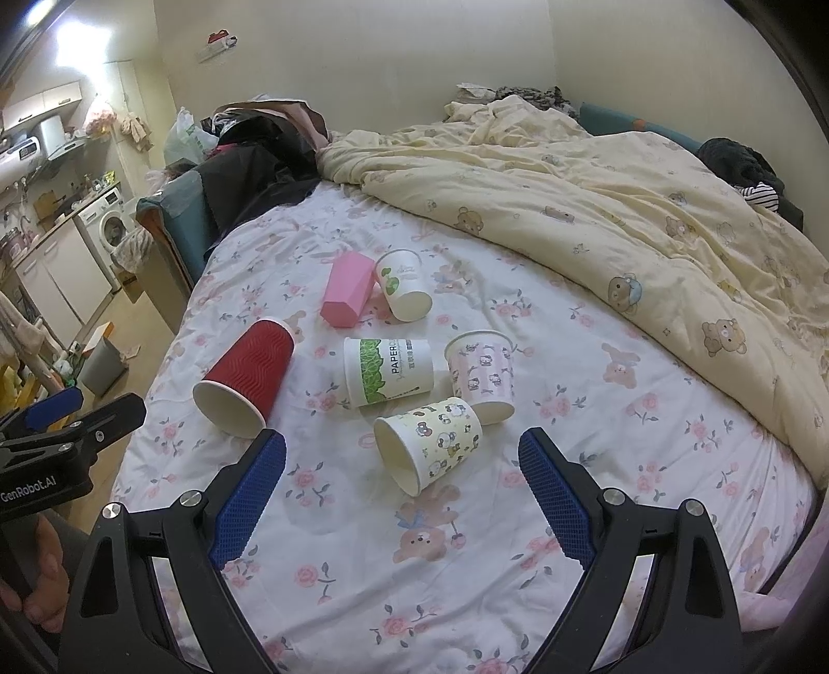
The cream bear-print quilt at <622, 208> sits 17.7 in from the camera.
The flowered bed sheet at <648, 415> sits 9.8 in from the camera.
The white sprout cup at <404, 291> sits 15.1 in from the camera.
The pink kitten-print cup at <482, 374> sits 10.7 in from the camera.
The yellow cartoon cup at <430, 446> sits 8.9 in from the camera.
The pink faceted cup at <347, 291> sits 15.7 in from the camera.
